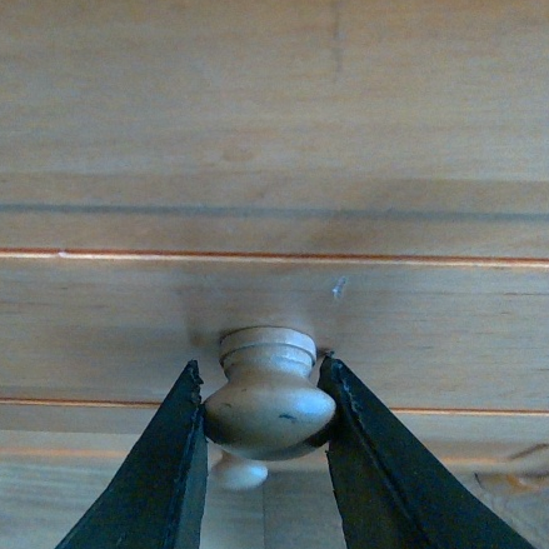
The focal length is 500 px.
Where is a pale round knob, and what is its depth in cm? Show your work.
Location: (270, 405)
Endpoints: (270, 328), (270, 459)
Span in the image = 459 − 328 = 131 px
True span ≈ 2.2 cm
Distance = focal length × true span / span in the image = 500 × 2.2 / 131 = 8.4 cm
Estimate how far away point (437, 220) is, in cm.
6.2
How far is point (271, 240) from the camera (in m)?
0.07
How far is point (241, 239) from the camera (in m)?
0.07
